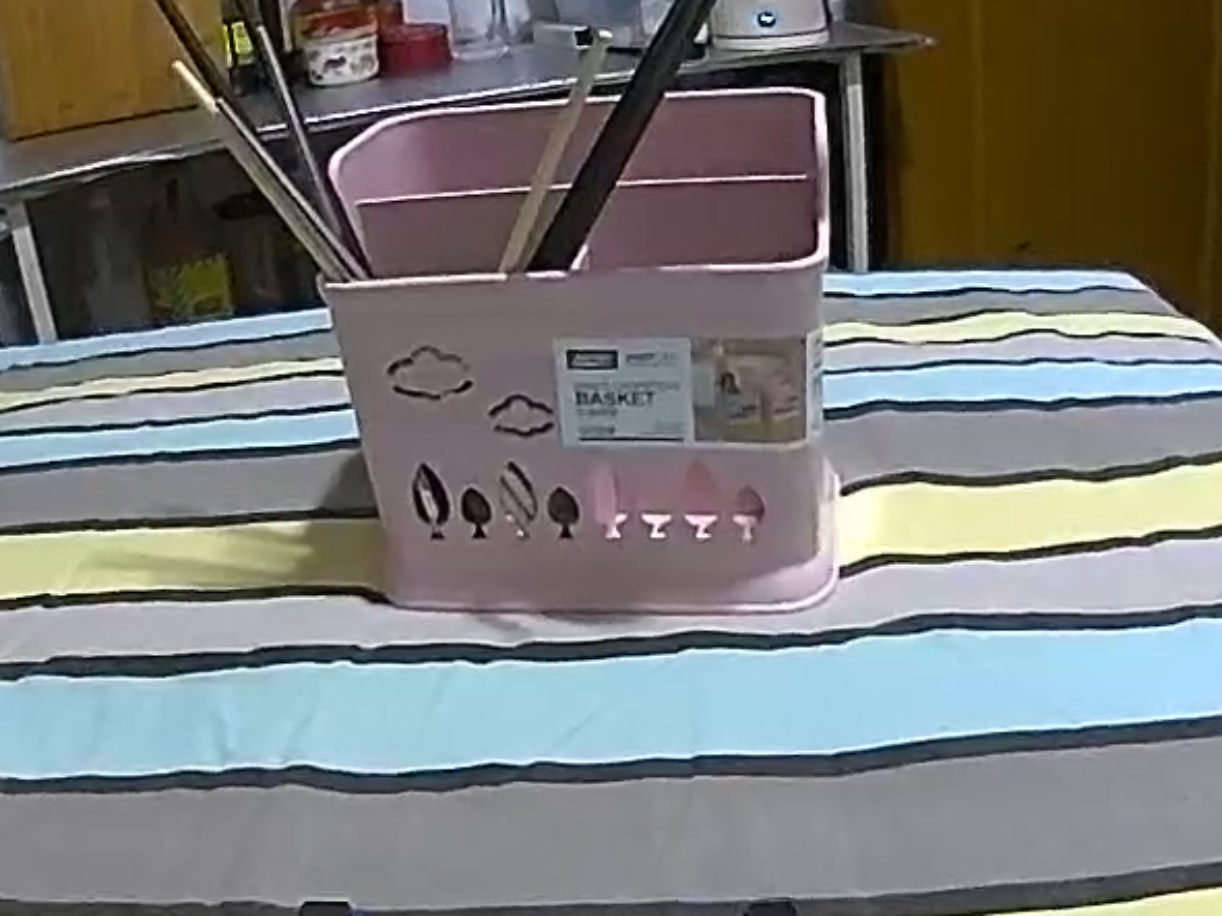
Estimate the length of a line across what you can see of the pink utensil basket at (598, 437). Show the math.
Real span ≈ 13.9 cm
Edges: (341, 359), (817, 348)
Apparent span = √((817 − 341)² + (359 − 348)²) = 476 px
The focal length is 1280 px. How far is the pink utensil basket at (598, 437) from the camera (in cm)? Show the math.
Distance = focal length × real span / apparent span = 1280 × 13.9 / 476 = 37.4 cm
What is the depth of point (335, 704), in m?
0.36
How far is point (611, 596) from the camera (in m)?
0.39
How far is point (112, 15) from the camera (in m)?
1.50
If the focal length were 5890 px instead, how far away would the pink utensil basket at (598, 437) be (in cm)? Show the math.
Distance = focal length × real span / apparent span = 5890 × 13.9 / 476 = 172.0 cm
